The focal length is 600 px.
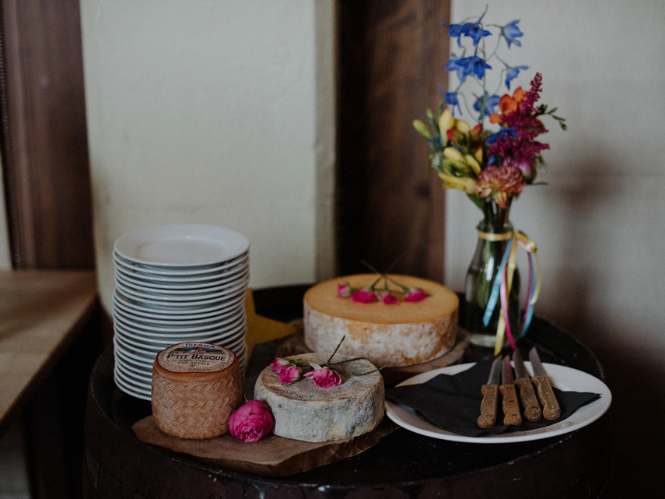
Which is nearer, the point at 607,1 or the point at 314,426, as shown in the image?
the point at 314,426

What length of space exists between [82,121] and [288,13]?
2.35ft

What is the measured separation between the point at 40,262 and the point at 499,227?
1446 mm

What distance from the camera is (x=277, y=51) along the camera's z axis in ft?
5.26

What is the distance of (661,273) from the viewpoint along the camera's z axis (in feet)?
5.54

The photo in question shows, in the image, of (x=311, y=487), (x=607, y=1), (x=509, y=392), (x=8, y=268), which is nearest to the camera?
(x=311, y=487)

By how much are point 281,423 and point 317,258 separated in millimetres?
897

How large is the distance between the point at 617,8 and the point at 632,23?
6 centimetres

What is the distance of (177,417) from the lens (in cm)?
88

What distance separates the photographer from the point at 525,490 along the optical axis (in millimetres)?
807

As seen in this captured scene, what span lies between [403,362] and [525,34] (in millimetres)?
1000

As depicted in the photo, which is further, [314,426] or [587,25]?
[587,25]

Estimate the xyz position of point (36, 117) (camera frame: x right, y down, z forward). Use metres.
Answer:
(-0.88, -0.39, 1.81)

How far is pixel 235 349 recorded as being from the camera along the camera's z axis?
1089mm

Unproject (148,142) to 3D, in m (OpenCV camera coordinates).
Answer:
(-0.50, -0.29, 1.64)

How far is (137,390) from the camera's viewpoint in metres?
1.05

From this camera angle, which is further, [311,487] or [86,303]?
[86,303]

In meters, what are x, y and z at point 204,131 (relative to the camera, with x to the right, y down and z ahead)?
(-0.35, -0.32, 1.64)

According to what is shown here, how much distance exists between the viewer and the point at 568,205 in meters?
1.69

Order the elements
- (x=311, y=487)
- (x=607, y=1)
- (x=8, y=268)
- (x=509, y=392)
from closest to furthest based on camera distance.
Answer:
(x=311, y=487) < (x=509, y=392) < (x=607, y=1) < (x=8, y=268)

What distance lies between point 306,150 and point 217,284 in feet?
2.40

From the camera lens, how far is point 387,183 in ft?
6.30

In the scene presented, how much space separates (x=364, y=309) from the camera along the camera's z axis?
1.18 metres
